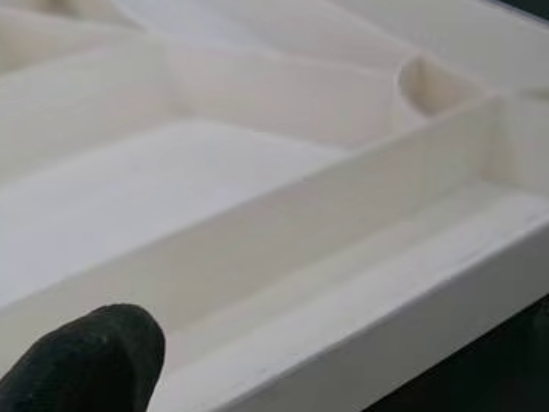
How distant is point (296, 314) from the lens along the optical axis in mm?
177

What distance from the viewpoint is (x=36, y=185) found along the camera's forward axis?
0.24 meters

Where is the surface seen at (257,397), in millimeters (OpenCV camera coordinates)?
(-3, 36, 117)

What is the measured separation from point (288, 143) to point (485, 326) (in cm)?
11.4

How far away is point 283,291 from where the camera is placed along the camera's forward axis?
0.18 metres

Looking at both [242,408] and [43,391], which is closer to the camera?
[43,391]

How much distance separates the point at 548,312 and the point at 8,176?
0.20 m

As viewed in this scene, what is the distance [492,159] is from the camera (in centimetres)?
21.8

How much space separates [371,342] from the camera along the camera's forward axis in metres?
0.13

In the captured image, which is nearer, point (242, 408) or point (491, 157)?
point (242, 408)

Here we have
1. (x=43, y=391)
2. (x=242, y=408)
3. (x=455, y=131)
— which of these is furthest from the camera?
(x=455, y=131)

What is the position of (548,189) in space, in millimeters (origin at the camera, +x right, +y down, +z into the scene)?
(93, -5, 209)

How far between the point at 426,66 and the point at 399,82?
0.74 inches

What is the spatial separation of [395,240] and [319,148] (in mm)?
57

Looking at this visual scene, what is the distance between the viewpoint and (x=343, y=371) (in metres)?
0.13

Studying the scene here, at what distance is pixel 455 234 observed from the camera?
0.20m

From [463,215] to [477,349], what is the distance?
0.164 ft

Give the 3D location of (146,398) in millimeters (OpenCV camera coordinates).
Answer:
(-19, 29, 93)

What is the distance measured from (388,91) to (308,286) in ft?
0.27

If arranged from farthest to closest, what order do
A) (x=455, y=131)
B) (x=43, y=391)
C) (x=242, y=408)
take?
1. (x=455, y=131)
2. (x=242, y=408)
3. (x=43, y=391)

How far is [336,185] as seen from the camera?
0.19 m

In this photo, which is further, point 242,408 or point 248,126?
point 248,126

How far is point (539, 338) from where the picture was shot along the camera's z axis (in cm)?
9.5
